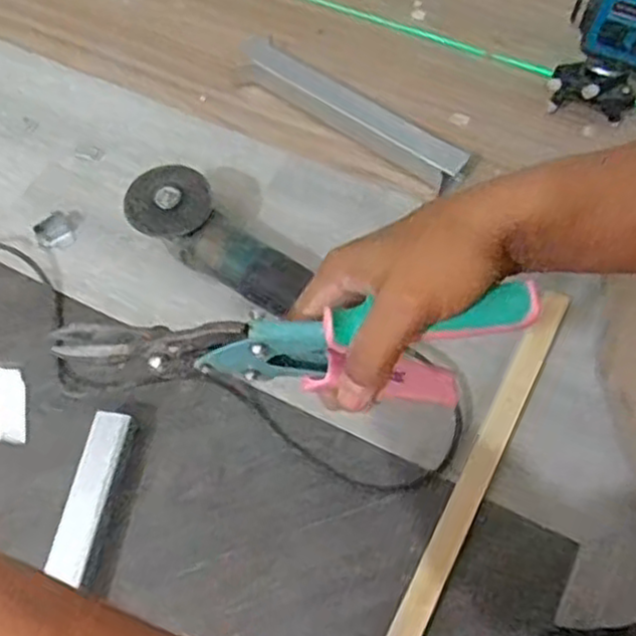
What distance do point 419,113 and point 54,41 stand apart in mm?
538

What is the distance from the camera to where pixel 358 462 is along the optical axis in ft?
2.502

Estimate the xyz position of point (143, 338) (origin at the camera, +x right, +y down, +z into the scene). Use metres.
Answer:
(-0.090, 0.009, 0.383)

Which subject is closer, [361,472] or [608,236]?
[608,236]

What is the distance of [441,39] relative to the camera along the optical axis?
39.81 inches

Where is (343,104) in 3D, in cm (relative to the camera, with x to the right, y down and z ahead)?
(3.2, -27.5, 94.1)

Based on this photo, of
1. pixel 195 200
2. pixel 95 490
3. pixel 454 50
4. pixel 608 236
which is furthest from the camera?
pixel 454 50

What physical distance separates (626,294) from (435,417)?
32.0 cm

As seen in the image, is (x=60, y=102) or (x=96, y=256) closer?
(x=96, y=256)

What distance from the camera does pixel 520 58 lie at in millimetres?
1000

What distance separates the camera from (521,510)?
0.744 meters

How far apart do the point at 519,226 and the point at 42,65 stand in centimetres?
88.5

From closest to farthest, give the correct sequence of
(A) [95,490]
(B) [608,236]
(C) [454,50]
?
(B) [608,236] → (A) [95,490] → (C) [454,50]

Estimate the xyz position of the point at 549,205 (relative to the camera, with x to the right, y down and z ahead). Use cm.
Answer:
(11.3, -5.6, 36.3)

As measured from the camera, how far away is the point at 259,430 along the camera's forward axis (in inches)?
30.29

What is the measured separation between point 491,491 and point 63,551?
40.5 cm

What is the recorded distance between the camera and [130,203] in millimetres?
810

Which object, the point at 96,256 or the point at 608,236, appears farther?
the point at 96,256

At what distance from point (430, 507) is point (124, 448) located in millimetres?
305

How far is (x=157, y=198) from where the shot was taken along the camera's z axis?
81.0cm

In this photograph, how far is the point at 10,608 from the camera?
337 millimetres

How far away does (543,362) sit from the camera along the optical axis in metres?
0.773

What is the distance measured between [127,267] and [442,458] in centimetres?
41.2
